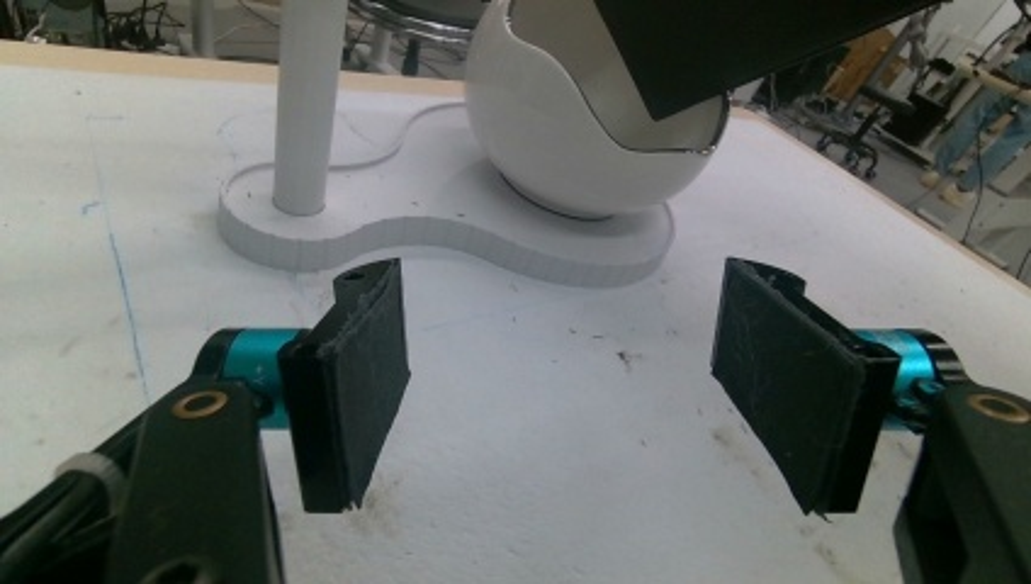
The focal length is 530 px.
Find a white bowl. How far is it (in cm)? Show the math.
Location: (596, 161)
Opposite edges: (474, 41), (684, 187)
Size in pixels = √((684 - 474)² + (187 - 41)²) = 256 px
Physical size ≈ 12.1 cm
Distance from the camera = focal length × physical size / size in pixels = 530 × 12.1 / 256 = 25.1 cm
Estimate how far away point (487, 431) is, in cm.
17.9
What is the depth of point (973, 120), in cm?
323.3
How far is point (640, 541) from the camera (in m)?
0.167
